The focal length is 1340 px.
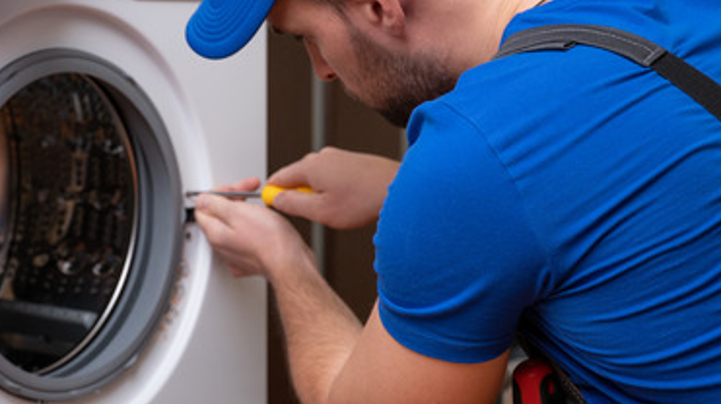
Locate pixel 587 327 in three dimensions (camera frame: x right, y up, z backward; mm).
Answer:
(164, -91, -975)

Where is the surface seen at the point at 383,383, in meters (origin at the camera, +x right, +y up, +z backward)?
(0.02, -0.14, -1.05)

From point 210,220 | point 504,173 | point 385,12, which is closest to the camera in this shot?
point 504,173

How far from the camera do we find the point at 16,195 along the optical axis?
167 cm

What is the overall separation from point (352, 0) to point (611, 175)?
12.6 inches

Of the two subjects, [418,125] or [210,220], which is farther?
[210,220]

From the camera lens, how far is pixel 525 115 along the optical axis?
0.92m

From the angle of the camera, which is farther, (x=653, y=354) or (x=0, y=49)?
(x=0, y=49)

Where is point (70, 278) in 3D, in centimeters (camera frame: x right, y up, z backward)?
(-36, -9, -164)

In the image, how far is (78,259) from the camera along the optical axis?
1631 millimetres

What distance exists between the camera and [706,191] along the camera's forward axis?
3.02 ft

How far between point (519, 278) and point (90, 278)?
795 millimetres

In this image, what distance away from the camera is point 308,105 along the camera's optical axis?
2.62 metres

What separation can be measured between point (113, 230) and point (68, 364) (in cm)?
19

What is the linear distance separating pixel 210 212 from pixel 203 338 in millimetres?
163

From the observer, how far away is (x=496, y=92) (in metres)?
0.94

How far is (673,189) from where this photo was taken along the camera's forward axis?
92 cm

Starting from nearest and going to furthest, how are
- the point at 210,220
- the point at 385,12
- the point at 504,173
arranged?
the point at 504,173 → the point at 385,12 → the point at 210,220

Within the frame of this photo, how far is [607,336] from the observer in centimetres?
97

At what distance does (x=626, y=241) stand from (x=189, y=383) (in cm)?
78

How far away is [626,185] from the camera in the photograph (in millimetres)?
923
